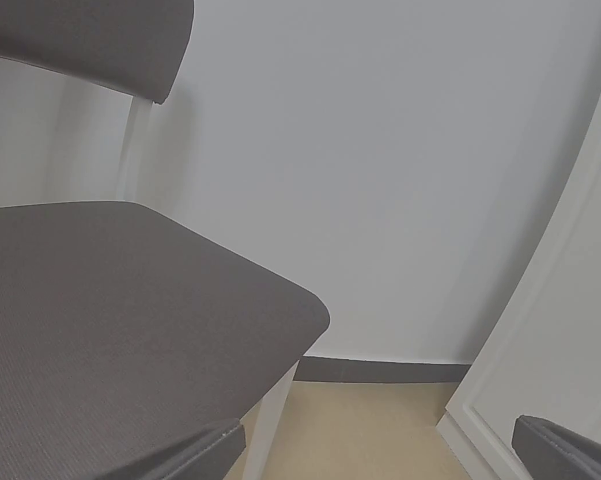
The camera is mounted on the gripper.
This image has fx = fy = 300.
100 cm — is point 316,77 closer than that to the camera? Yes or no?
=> yes
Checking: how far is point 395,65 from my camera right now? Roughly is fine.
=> 59 cm
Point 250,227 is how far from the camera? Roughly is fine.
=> 66 cm
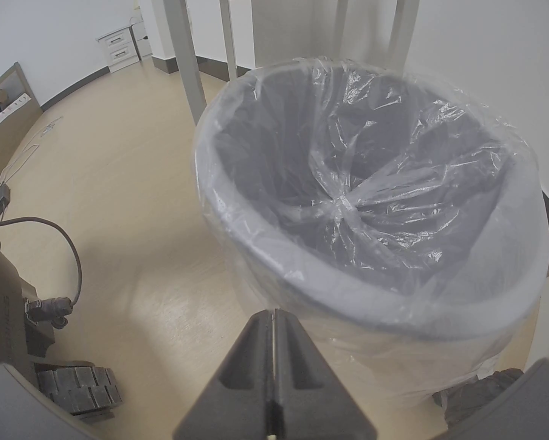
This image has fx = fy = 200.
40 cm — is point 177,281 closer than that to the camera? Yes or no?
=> yes
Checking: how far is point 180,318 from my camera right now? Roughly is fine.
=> 25 cm
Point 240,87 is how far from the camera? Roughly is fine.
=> 12 cm
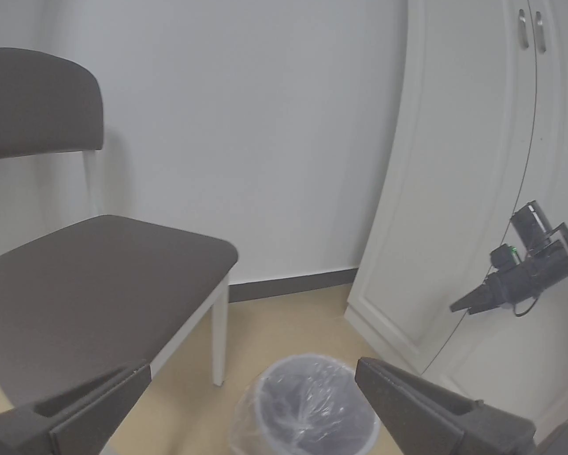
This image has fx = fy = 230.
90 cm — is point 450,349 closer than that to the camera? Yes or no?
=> yes
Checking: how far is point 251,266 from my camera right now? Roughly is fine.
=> 88 cm
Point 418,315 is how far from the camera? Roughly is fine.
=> 62 cm
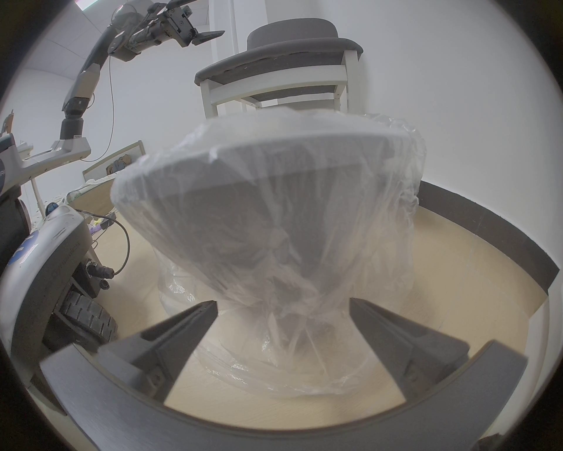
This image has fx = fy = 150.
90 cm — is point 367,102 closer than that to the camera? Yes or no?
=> yes
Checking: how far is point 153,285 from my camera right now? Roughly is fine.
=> 29 cm
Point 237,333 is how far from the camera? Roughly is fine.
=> 20 cm
